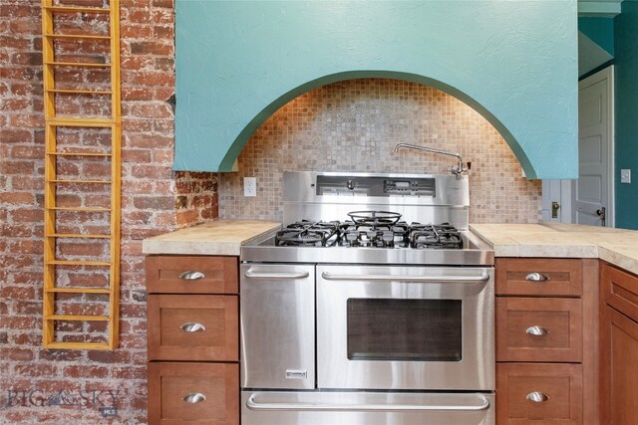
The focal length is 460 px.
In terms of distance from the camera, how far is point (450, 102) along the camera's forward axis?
256cm

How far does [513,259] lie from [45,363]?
2174 mm

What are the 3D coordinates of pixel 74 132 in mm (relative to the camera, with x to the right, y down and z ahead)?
(-1147, -374, 2150)

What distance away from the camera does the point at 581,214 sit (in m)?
4.40

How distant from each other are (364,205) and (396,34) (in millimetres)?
880

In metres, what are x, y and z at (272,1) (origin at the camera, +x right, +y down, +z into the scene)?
(-0.22, -1.00, 2.17)

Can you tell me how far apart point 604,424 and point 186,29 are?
2.43 meters

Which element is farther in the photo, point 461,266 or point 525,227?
point 525,227

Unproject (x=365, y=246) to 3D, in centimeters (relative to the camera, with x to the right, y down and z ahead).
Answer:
(19, 14, 190)

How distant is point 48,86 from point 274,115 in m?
1.12

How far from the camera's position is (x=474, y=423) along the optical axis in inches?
71.4

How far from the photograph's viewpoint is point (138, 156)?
2.15 metres

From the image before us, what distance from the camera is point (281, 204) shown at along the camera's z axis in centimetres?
263

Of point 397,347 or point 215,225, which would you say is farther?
point 215,225

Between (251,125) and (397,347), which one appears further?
(251,125)

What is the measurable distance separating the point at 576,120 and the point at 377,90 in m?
1.01

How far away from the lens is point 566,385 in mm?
1787

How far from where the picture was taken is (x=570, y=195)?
4.66 m

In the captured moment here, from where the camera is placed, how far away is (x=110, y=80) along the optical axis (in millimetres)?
2172

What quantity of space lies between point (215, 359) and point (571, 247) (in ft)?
4.86

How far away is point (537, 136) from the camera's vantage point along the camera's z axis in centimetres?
212
